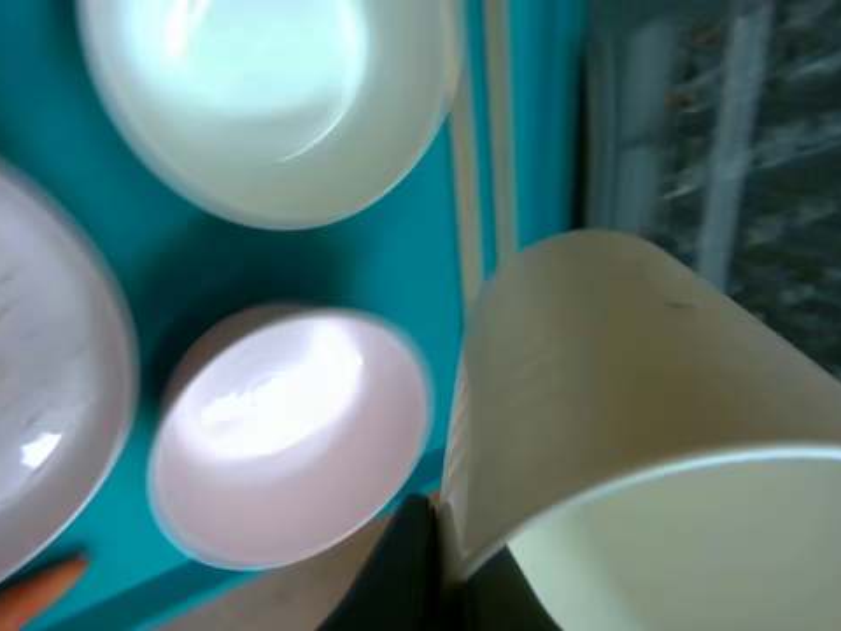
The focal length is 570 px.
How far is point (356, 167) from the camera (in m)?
0.220
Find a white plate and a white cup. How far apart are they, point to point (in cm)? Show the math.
White plate: pixel (277, 99), depth ~ 22.3 cm
White cup: pixel (703, 493), depth ~ 12.1 cm
Gap across the image ~ 17.2 cm
Depth gap = 22.3 - 12.1 = 10.2 cm
Distance = sqrt(gap across the image**2 + depth gap**2) = sqrt(17.2**2 + 10.2**2) = 20.0 cm
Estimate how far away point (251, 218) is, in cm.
18.6
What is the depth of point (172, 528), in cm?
21.3
